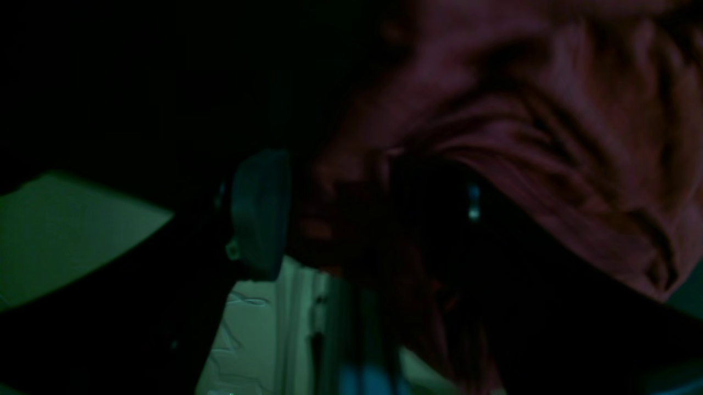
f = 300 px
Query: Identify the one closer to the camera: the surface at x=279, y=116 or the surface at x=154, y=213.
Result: the surface at x=279, y=116
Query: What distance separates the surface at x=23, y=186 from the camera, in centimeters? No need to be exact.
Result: 14cm
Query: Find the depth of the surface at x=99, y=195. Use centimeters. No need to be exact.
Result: 15cm
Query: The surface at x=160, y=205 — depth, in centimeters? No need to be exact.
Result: 15cm
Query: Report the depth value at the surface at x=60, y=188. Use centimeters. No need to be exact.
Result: 14cm
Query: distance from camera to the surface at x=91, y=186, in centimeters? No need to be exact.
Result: 14cm
